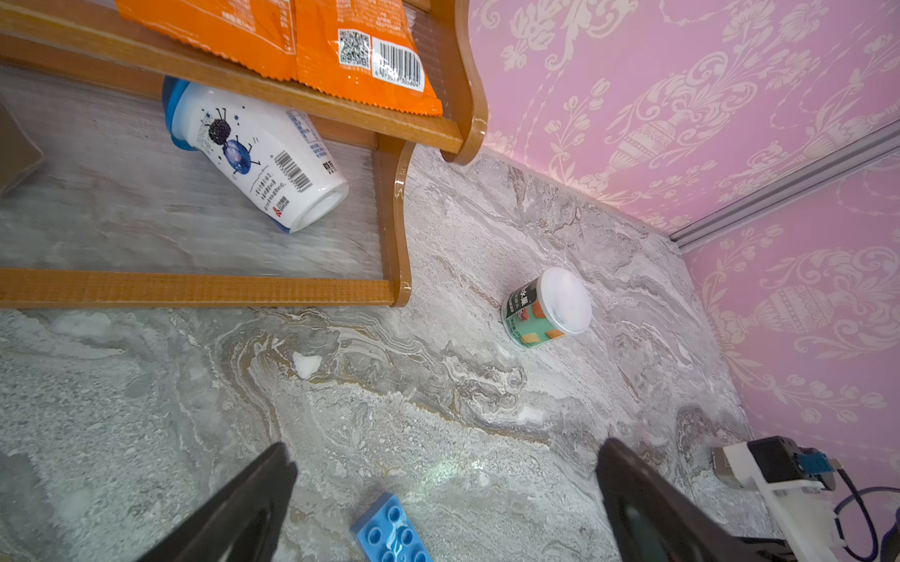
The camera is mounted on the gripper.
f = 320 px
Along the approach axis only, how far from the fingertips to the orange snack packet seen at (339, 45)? Approx. 12.2 centimetres.
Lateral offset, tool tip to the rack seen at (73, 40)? Left: 13.1 centimetres.
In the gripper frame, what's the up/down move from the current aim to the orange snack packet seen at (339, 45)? Up: 11.3 centimetres.
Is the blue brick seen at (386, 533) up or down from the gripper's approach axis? Down.
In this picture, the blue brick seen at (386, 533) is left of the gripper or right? Left.
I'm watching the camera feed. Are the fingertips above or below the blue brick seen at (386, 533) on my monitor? Above.
